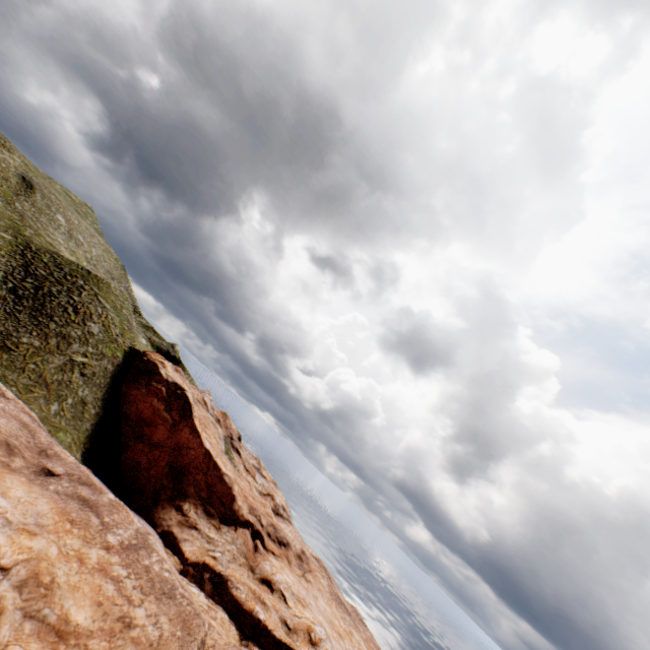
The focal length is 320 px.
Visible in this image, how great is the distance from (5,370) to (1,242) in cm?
1730

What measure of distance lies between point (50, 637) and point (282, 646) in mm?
20143

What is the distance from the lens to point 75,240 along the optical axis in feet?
197

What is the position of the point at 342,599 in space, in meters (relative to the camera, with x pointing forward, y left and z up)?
(45.03, -2.46, -38.07)

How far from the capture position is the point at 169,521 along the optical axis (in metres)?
31.5

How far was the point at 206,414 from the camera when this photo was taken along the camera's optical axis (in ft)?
159

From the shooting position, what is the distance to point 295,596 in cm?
3550

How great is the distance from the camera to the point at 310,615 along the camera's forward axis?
114 feet

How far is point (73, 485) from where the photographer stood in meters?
21.7

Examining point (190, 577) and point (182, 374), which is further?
point (182, 374)

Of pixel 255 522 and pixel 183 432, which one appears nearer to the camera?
pixel 183 432

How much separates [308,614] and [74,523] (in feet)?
91.1

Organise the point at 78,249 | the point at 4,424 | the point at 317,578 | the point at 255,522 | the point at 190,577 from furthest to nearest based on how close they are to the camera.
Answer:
the point at 78,249 → the point at 317,578 → the point at 255,522 → the point at 190,577 → the point at 4,424

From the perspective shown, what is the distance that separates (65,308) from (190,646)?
3247 centimetres

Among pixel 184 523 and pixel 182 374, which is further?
pixel 182 374

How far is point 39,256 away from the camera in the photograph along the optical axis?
37219mm

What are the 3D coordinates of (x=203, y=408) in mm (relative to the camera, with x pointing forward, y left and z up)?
(48625, 18158, -12536)

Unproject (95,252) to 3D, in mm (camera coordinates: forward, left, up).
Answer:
(66375, 46774, 14831)

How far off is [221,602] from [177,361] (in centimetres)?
4207

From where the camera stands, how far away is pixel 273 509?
172ft

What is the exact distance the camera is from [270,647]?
1051 inches

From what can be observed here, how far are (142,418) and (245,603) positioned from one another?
2102 centimetres

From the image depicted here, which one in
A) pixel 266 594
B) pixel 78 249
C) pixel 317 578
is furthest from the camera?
pixel 78 249
